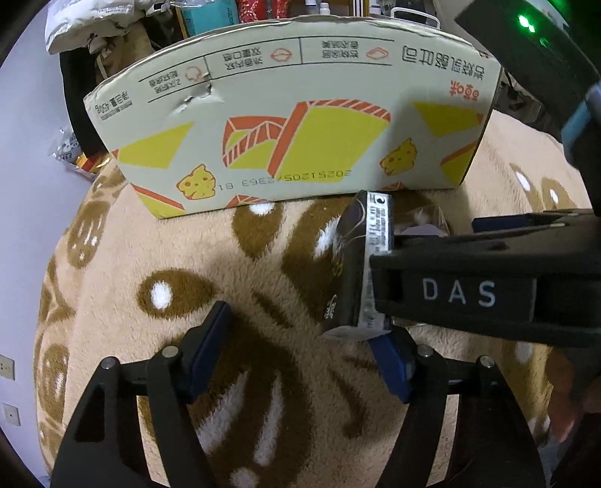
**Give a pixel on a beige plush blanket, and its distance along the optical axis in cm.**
(131, 244), 15.6 cm

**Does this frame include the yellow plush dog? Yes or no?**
No

